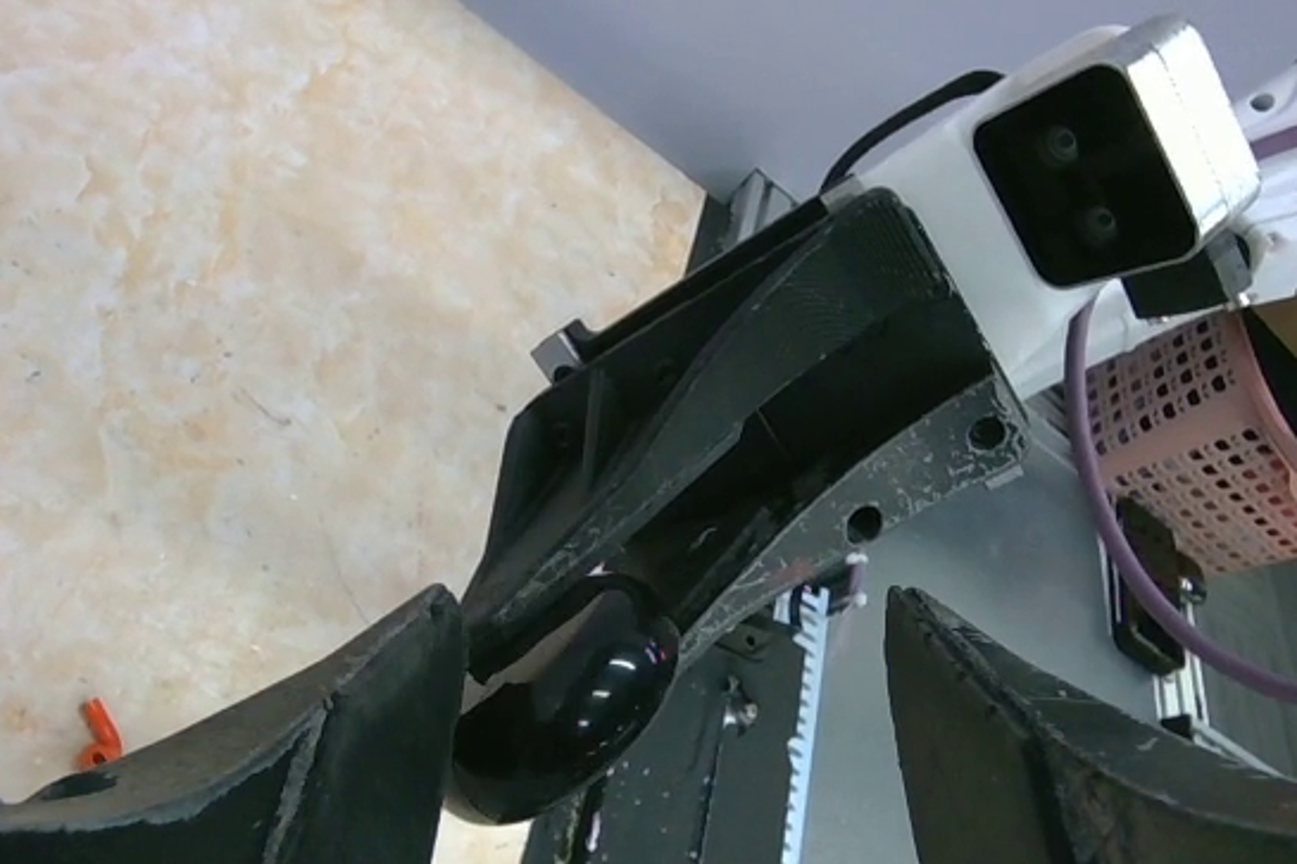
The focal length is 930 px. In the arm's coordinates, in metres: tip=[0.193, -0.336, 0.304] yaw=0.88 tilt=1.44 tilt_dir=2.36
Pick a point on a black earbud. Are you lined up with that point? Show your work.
Black earbud: pixel (589, 686)
Where the gripper would land if lowered straight down: (647, 629)
Error right in the image ≈ -0.010 m
Error up in the image ≈ -0.012 m
Image right, in the arm's axes = (cos(yaw), sin(yaw)) = (cos(0.88), sin(0.88)) = (0.637, 0.771)
Image up, in the arm's axes = (-sin(yaw), cos(yaw)) = (-0.771, 0.637)
Move = error right × image right + error up × image up = -0.010 × (0.637, 0.771) + (-0.012) × (-0.771, 0.637) = (0.003, -0.015) m
New position = tip + move = (0.193, -0.336) + (0.003, -0.015) = (0.196, -0.351) m
Distance to move = √(0.003² + (-0.015)²) = 0.015 m
Lined up (within 0.02 m)? 0.015 < 0.02, so yes
